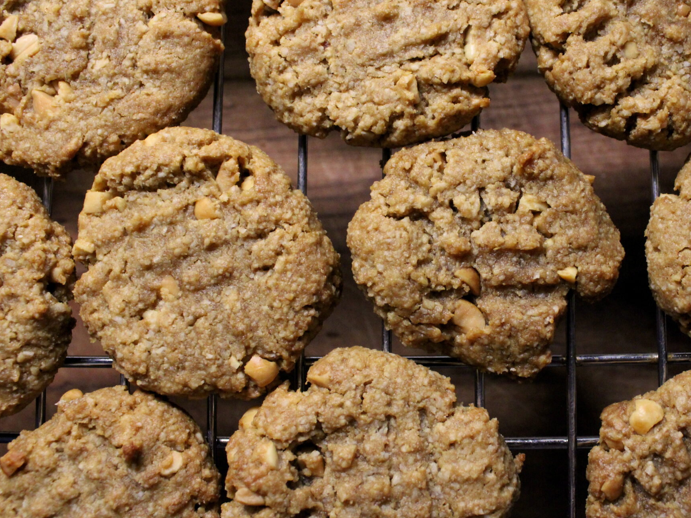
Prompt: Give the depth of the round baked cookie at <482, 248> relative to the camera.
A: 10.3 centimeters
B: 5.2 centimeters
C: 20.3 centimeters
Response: C

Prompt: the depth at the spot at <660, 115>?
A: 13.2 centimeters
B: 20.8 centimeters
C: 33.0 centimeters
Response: B

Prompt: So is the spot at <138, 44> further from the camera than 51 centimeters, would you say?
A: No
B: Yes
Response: A

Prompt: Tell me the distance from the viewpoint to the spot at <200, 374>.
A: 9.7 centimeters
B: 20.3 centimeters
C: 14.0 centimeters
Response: B

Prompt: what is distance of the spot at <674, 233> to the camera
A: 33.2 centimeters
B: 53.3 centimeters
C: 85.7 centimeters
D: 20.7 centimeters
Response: D

